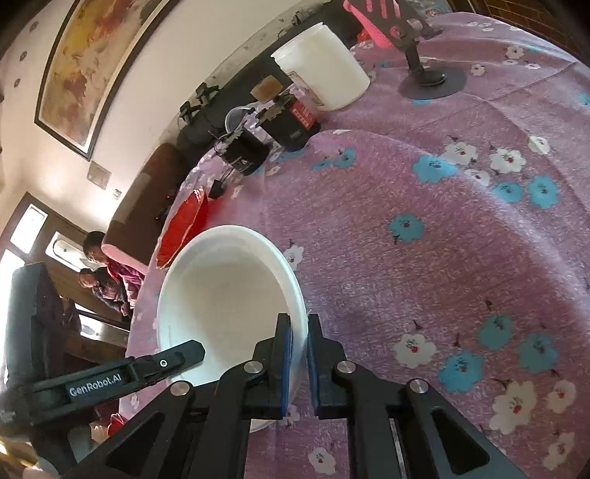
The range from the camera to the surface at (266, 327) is 15 cm.
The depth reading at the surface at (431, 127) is 16 cm.
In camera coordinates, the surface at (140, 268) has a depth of 126 cm.
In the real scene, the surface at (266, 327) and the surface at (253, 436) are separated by 8 cm, point to point.
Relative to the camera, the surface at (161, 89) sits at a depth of 127 cm.
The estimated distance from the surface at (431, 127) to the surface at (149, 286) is 54 cm.
